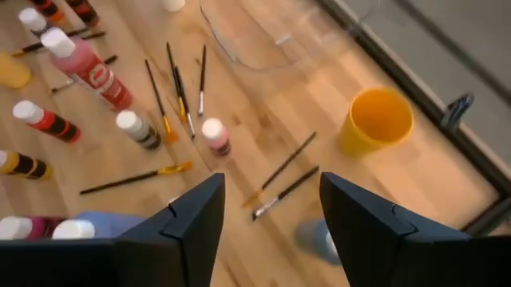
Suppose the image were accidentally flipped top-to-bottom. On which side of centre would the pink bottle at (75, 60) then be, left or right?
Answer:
Left
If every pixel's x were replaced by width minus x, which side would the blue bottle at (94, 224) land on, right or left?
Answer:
Right
